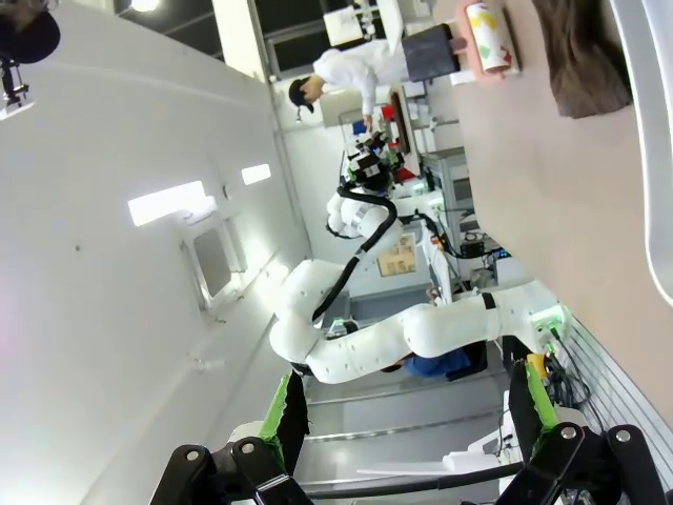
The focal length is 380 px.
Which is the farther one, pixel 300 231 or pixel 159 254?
pixel 300 231

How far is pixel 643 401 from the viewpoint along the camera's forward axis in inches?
17.25

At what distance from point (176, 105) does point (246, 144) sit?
153.7 cm

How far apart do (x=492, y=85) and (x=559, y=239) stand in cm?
31.0

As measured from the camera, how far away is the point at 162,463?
6.101 ft

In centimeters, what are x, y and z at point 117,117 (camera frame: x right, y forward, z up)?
(-136.1, 206.0, 93.3)

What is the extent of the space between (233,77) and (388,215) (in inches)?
168.47

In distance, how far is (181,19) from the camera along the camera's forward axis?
15.704 ft

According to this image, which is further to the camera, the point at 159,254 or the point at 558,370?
the point at 159,254

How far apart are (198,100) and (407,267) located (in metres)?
2.497

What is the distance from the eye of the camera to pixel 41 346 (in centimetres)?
129.8

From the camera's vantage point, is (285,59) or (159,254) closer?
(159,254)

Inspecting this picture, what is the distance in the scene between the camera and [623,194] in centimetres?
29.7

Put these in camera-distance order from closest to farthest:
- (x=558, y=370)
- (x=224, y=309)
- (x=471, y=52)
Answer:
(x=471, y=52) → (x=558, y=370) → (x=224, y=309)

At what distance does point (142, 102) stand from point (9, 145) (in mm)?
1307

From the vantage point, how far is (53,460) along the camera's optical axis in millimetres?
1168

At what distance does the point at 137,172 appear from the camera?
223.7cm

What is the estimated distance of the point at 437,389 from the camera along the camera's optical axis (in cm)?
367.6

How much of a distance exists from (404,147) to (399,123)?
16.6 cm

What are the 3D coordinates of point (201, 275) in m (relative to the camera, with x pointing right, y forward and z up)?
(-0.982, 2.798, -0.085)

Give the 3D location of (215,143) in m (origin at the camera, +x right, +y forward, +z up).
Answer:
(-1.134, 3.518, 1.177)

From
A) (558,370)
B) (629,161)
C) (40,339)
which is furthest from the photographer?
(40,339)

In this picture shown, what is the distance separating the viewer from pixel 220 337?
291.6cm
